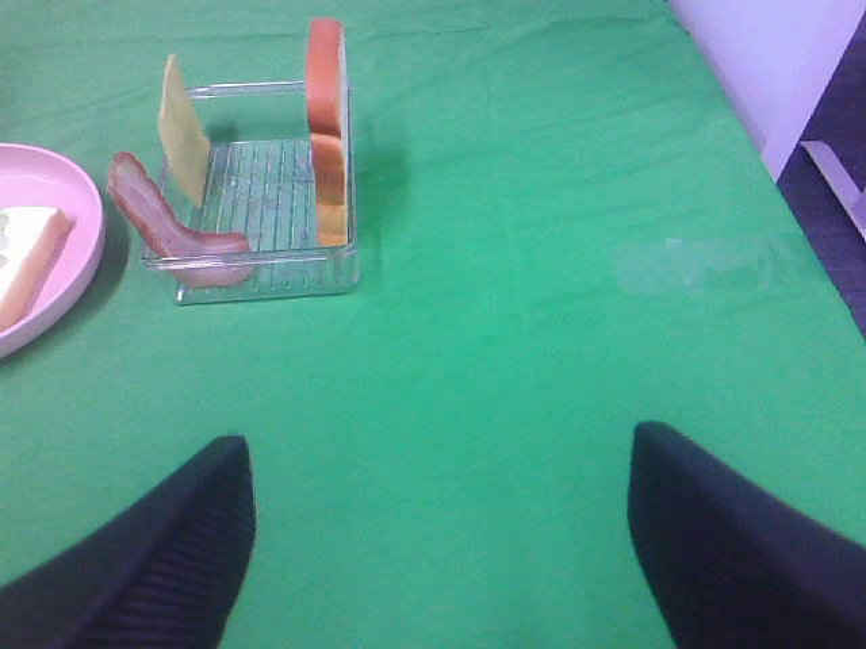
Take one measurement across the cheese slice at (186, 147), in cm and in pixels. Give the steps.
True span ≈ 8.8 cm
Edges: (163, 77), (202, 193)
Apparent span = sqrt((202 - 163)^2 + (193 - 77)^2) = 122 px
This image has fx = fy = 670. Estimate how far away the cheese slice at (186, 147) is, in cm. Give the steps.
Distance = focal length * true span / apparent span = 670 * 8.8 / 122 = 48.3 cm
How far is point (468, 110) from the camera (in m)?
0.60
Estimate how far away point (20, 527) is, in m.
0.36
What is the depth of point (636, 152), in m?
0.56
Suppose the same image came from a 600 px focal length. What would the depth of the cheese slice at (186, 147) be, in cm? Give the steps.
Distance = focal length * true span / apparent span = 600 * 8.8 / 122 = 43.3 cm
